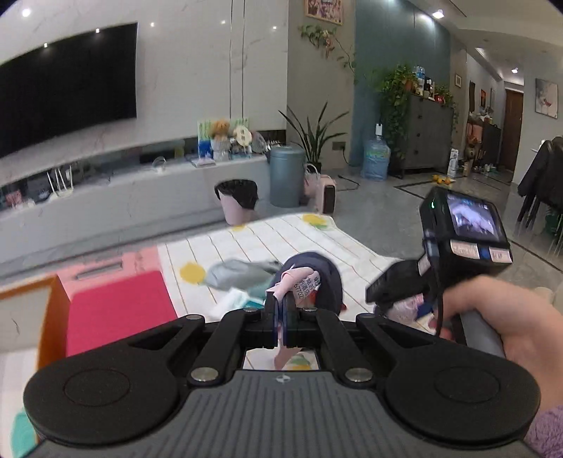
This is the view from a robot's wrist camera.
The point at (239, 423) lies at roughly 1.7 in from the camera.
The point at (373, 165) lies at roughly 93.9 in from the camera.
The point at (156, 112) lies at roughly 58.4 in from the camera.
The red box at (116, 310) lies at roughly 8.4 in from the camera.
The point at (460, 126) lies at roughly 131.5 in from the camera.
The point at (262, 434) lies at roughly 1.6 in from the camera.
